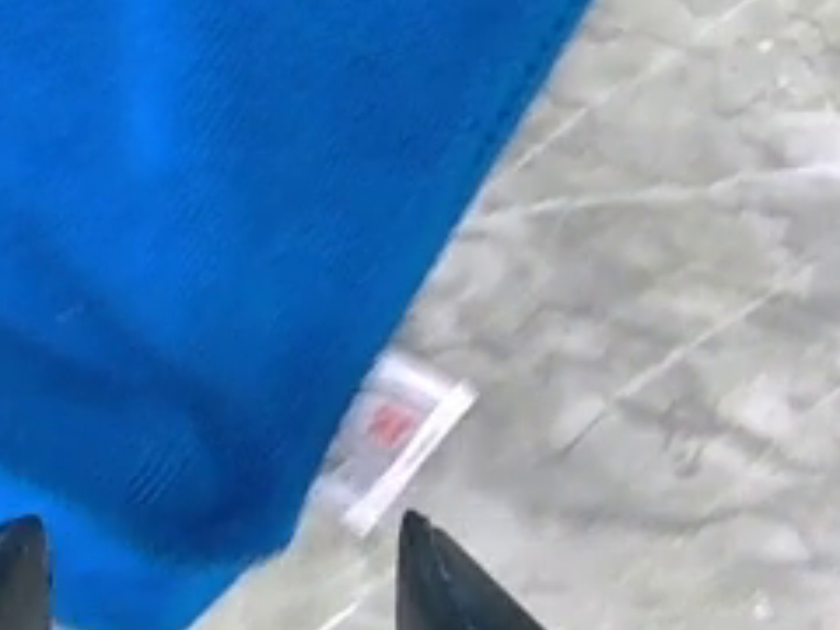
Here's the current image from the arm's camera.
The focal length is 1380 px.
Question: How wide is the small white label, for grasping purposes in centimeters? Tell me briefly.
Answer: Roughly 1.5 cm.

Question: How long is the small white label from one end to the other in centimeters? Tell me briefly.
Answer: 2.8 cm.

